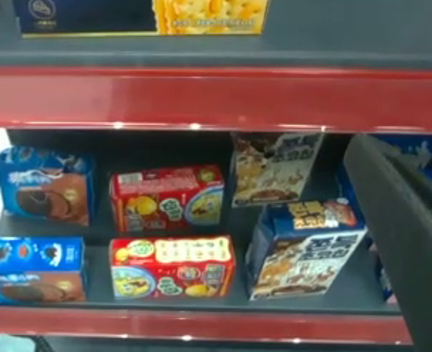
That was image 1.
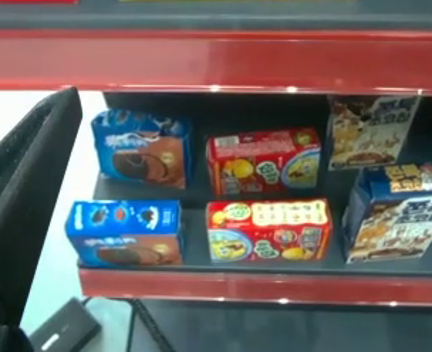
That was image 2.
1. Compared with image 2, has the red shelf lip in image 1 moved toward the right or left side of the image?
Left.
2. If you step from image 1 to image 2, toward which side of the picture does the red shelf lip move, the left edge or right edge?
Right edge.
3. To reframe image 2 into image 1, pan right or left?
Right.
